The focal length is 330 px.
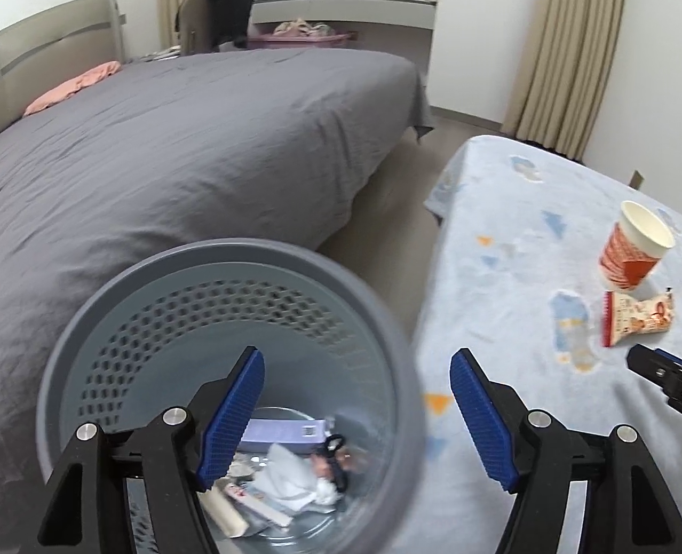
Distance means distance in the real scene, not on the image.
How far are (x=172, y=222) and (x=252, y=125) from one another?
8.43 inches

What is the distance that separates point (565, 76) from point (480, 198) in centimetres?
167.8

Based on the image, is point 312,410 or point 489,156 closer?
point 312,410

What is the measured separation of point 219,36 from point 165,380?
79.45 inches

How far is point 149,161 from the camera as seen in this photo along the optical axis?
352 millimetres

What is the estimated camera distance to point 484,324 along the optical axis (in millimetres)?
225

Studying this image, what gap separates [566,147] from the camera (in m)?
1.48

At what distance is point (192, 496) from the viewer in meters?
0.05

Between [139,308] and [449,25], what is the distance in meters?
2.05

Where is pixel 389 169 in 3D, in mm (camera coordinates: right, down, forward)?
(211, -468, 1369)

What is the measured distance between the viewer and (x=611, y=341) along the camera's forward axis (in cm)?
20.4

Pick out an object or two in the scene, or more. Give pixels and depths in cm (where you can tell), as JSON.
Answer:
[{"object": "flat lilac box", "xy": [285, 432], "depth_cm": 35.1}, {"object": "round grey perforated plastic bin", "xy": [230, 262], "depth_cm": 26.4}, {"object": "rumpled grey cover", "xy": [171, 151], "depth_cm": 37.2}, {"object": "pink cushion", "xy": [72, 92]}, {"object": "beige padded headboard", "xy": [21, 54]}]

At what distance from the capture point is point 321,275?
0.24 metres

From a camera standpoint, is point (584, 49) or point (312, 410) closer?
point (312, 410)

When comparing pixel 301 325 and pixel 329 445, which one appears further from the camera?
pixel 329 445

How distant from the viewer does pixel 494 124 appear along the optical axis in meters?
1.72

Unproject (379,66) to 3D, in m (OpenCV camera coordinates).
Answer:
(0.105, -0.609, 0.806)

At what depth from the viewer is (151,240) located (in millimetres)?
294
